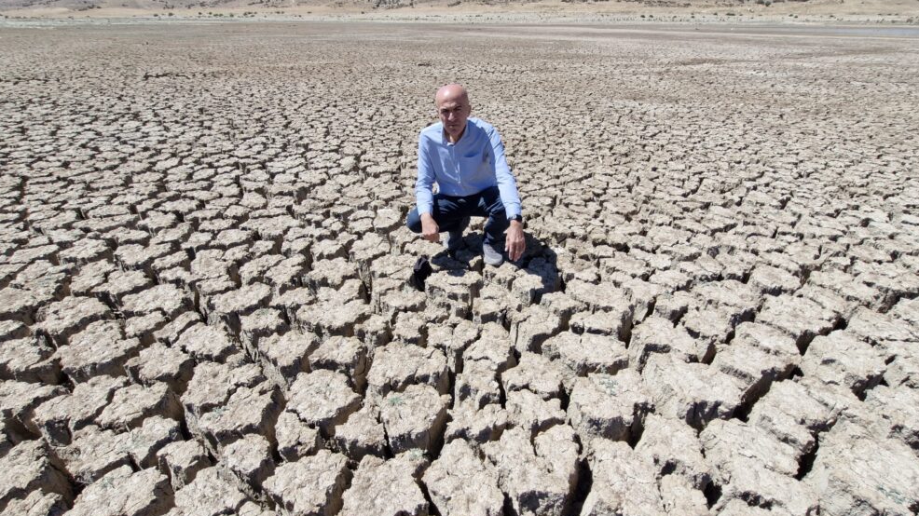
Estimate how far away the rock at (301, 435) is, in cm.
162.7
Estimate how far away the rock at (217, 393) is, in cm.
185.2
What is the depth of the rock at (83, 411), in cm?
174.1
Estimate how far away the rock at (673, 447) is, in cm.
154.5
